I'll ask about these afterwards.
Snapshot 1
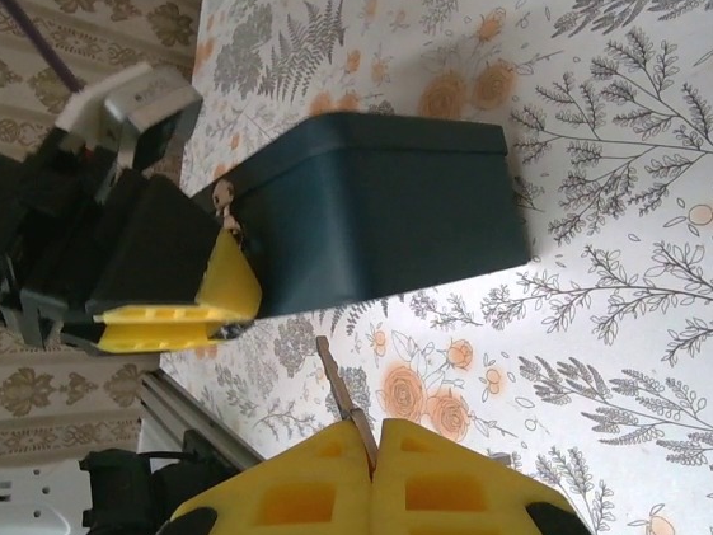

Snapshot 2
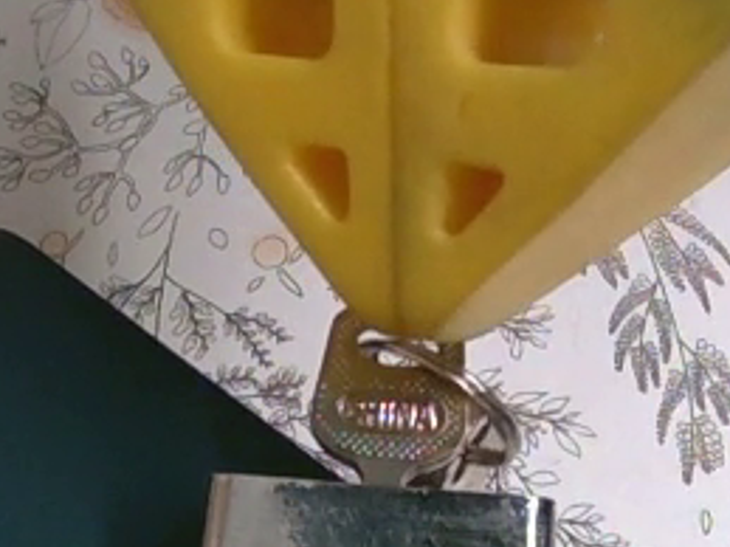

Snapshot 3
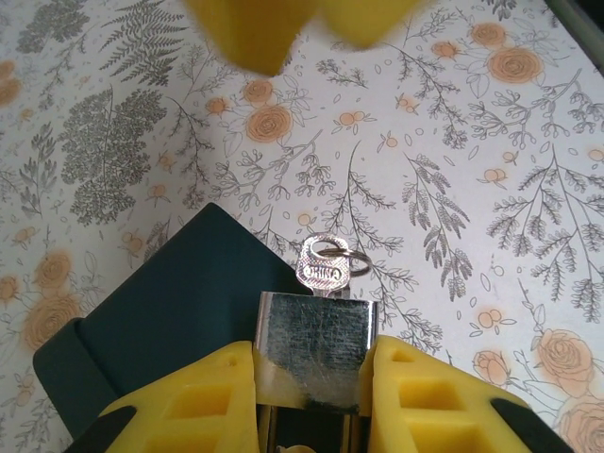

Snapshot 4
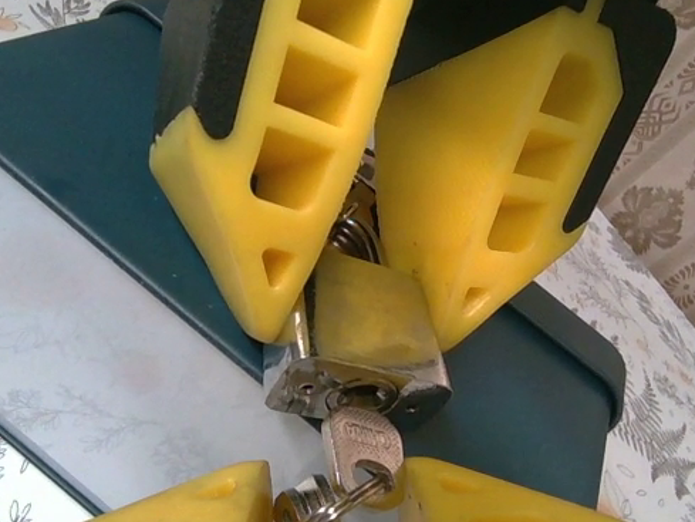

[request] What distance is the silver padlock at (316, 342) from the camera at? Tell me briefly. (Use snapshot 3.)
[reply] Somewhere near 85 mm.
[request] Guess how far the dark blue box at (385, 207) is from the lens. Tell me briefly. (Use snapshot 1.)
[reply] 198 mm from the camera.
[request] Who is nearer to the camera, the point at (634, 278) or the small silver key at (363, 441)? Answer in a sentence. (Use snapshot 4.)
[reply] The small silver key at (363, 441) is closest.
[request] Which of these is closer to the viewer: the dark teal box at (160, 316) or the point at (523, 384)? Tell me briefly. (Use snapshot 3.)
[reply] Looks like the dark teal box at (160, 316).
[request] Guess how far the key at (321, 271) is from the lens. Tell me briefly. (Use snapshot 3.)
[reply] Looks like 96 mm.
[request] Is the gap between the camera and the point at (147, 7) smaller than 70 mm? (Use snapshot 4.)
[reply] no
